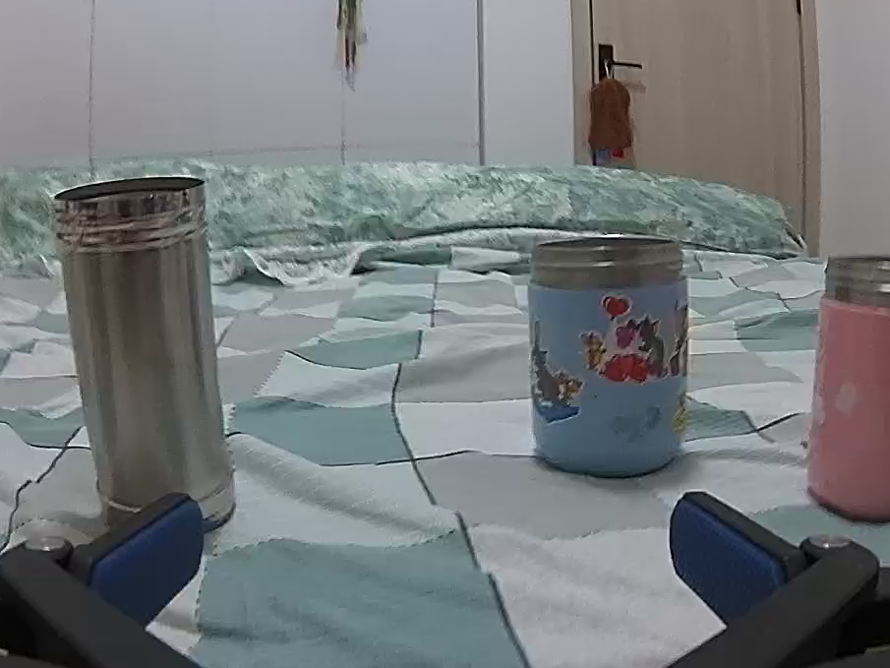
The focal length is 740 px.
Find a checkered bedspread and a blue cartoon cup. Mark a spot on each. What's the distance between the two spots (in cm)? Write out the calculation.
Checkered bedspread: at (344, 607), depth ≈ 23.3 cm
Blue cartoon cup: at (607, 356), depth ≈ 34.4 cm
Offset across the image ≈ 13.7 cm
Depth offset = 34.4 − 23.3 = 11.1 cm
Total distance = √(offset across the image² + depth offset²) = √(13.7² + 11.1²) = 17.6 cm
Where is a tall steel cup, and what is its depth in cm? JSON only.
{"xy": [145, 356], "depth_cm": 27.6}
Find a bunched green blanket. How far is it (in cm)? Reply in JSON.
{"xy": [443, 204], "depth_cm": 116.6}
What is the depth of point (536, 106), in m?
2.322
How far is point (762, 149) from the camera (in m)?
2.378
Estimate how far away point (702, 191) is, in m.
1.269
